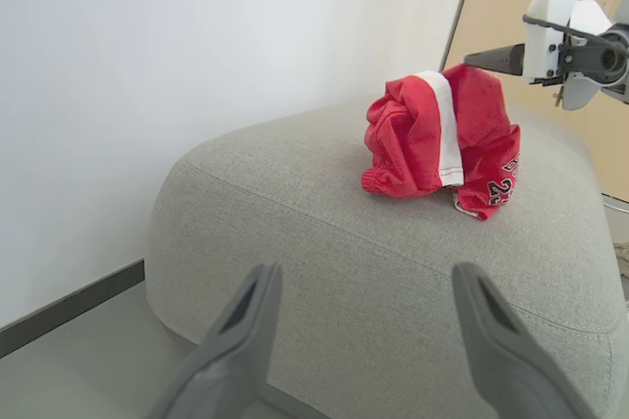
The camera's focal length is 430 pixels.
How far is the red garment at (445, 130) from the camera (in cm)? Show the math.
True size ≈ 12.7 cm
Endpoints: (430, 193), (461, 65)
Apparent size = √((461 − 430)² + (193 − 65)²) = 132 px
Depth = focal length × true size / apparent size = 430 × 12.7 / 132 = 41.4 cm
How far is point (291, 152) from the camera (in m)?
0.518
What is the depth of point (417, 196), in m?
0.436
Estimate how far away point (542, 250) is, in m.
0.456
